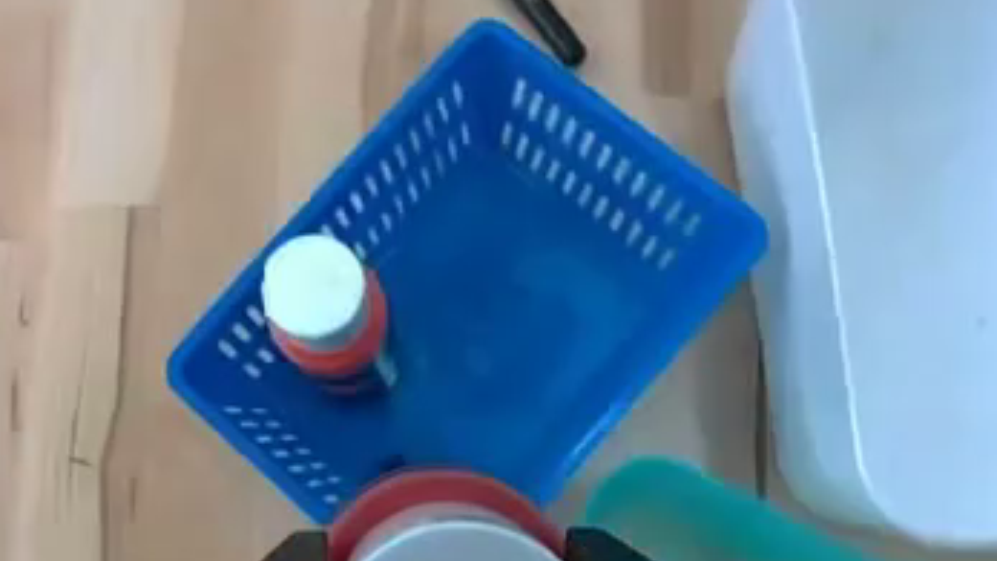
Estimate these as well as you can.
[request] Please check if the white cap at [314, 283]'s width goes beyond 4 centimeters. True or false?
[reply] False
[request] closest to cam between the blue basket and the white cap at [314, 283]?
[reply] white cap
